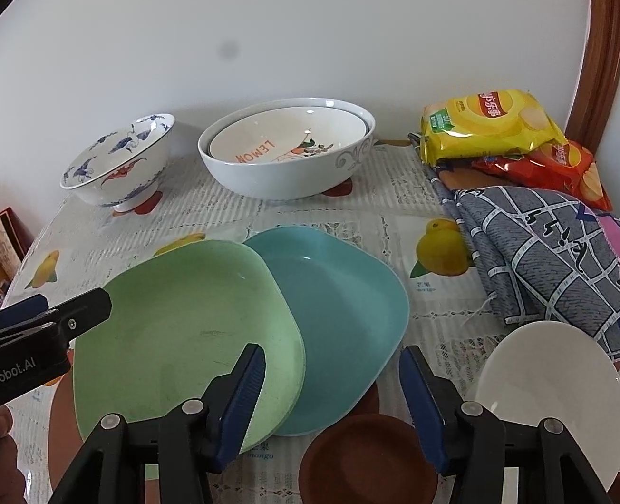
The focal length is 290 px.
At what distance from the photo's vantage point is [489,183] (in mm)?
310

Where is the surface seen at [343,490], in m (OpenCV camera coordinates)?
(0.015, 0.127, 0.119)

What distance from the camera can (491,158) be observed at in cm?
30.8

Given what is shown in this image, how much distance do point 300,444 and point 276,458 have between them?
18mm

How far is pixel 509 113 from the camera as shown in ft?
0.851

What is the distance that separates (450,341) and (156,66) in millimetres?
509

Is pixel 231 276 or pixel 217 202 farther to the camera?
pixel 217 202

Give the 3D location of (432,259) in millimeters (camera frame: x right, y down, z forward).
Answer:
(107, 5, 243)

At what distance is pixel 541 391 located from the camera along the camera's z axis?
132mm

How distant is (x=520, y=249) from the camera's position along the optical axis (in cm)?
17.5

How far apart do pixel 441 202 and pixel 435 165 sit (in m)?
0.065

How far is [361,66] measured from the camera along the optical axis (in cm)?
35.7

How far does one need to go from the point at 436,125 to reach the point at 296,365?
0.313 meters

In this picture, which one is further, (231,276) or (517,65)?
(517,65)

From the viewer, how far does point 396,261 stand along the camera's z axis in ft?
0.799

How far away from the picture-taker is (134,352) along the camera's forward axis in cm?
16.4

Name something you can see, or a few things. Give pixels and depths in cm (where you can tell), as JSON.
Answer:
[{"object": "teal plate", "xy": [340, 303], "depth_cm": 21.5}, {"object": "blue-patterned bowl", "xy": [121, 161]}, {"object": "grey checked cloth", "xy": [558, 251]}, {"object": "small brown dish", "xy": [365, 470], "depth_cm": 12.5}, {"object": "white plate", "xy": [555, 390], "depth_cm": 12.5}, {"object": "green plate", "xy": [174, 327], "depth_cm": 17.9}]

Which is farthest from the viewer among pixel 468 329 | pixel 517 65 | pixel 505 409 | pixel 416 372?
pixel 517 65
